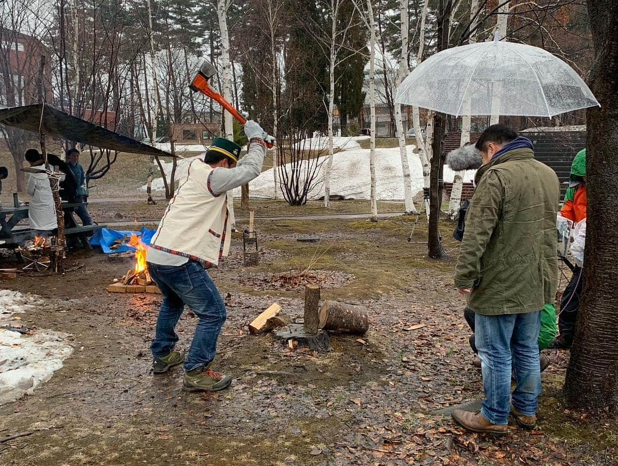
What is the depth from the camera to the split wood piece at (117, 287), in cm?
680.1
